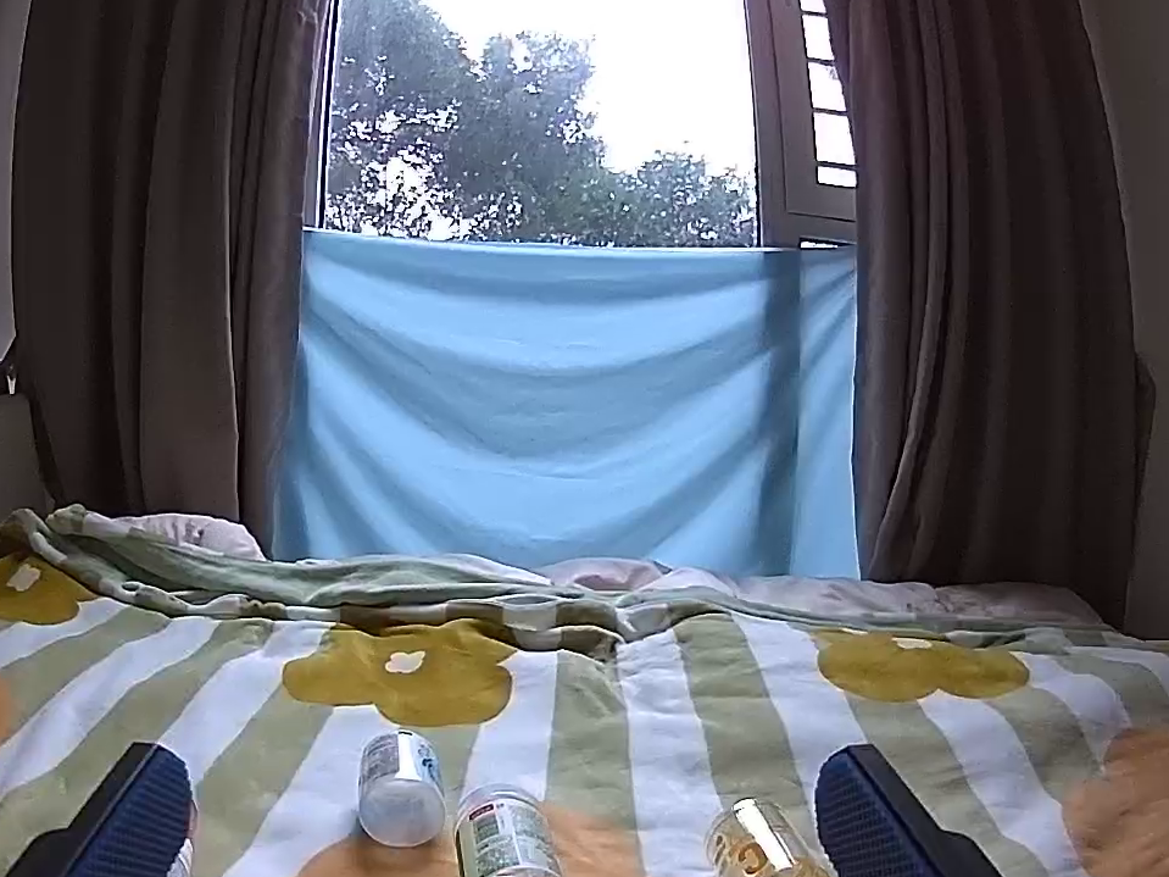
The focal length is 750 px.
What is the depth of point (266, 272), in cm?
118.3
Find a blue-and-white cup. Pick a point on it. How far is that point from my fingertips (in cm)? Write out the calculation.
Where the fingertips would meet: pixel (503, 747), depth ~ 12.9 cm
Blue-and-white cup: pixel (400, 788), depth ~ 49.5 cm
Ahead = object depth - fingertip depth = 49.5 - 12.9 = 36.6 cm
Right of the fingertips ~ -6.8 cm
Down from the fingertips ~ 13.4 cm
Straight-line distance = sqrt(ahead**2 + right**2 + down**2) = sqrt(36.6**2 + (-6.8)**2 + 13.4**2) = 39.6 cm
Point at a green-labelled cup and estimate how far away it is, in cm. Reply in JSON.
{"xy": [510, 870], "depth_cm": 38.4}
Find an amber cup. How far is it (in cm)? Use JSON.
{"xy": [766, 867], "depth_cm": 38.3}
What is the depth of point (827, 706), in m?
0.642
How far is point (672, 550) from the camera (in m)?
1.361
